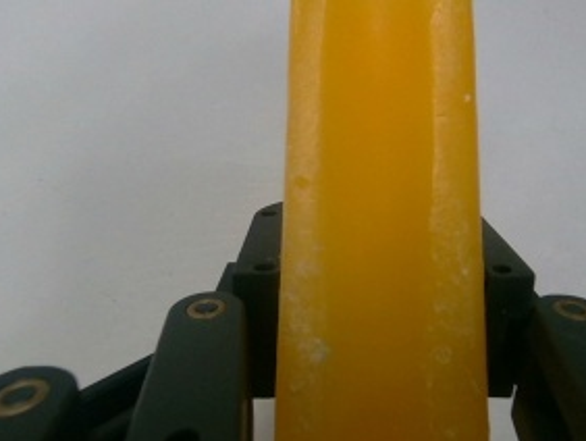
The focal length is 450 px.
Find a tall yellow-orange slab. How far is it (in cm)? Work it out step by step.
Location: (381, 383)
Opposite edges: (283, 249), (481, 249)
Apparent span = 481 - 283 = 198 px
Real span ≈ 3.4 cm
Distance from the camera = focal length · real span / apparent span = 450 · 3.4 / 198 = 7.7 cm
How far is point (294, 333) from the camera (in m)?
0.073
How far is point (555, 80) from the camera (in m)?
0.181
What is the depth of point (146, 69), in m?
0.166
